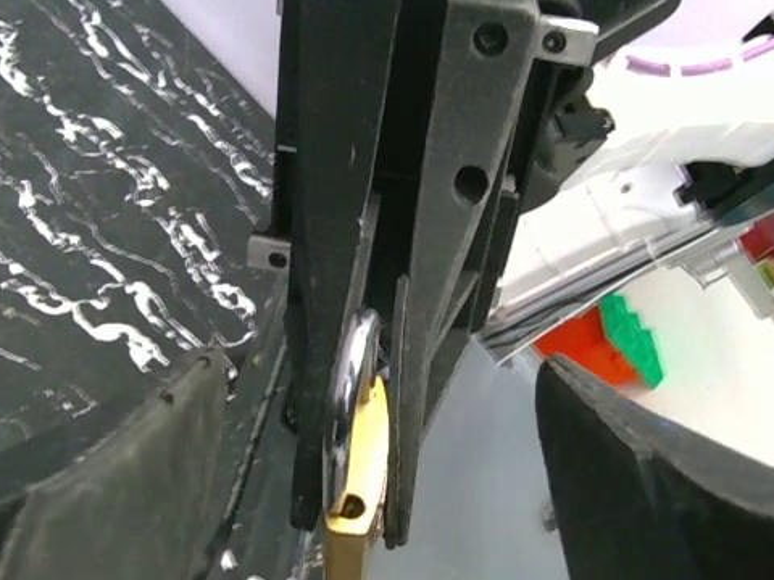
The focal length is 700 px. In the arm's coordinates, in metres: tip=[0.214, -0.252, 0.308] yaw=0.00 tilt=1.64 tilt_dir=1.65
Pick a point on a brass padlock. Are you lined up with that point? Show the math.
Brass padlock: at (357, 503)
Going straight down, the gripper lands at: (371, 362)
Gap right in the image: about 0.003 m
Gap up in the image: about -0.030 m
Image right, in the arm's axes = (cos(yaw), sin(yaw)) = (cos(0.00), sin(0.00)) = (1.000, 0.000)
Image up, in the arm's axes = (-sin(yaw), cos(yaw)) = (0.000, 1.000)
Move = gap right * image right + gap up * image up = 0.003 * (1.000, 0.000) + (-0.030) * (0.000, 1.000) = (0.003, -0.030) m
Goal = tip + move = (0.214, -0.252) + (0.003, -0.030) = (0.217, -0.282) m
Length of the move = sqrt(0.003^2 + (-0.030)^2) = 0.030 m
Lined up (within 0.02 m)? 0.030 >= 0.02, so no
